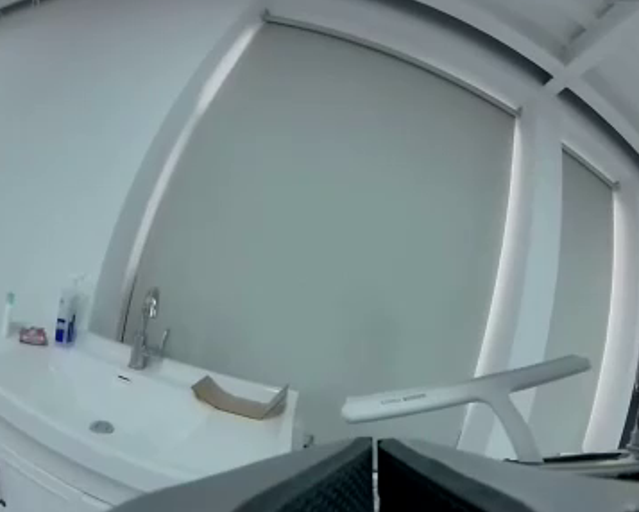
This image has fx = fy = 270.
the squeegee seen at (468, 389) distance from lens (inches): 6.9
